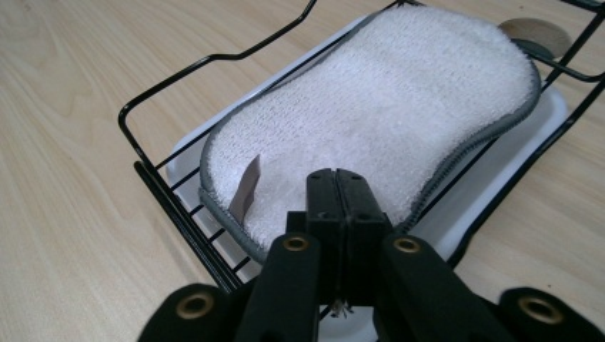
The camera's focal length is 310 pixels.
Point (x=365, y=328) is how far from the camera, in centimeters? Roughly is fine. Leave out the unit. 14
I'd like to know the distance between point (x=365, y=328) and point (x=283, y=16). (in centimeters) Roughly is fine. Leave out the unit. 25
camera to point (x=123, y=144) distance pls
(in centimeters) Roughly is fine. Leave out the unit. 21
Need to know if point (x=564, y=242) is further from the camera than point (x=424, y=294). Yep.
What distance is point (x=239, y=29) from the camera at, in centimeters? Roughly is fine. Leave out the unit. 26
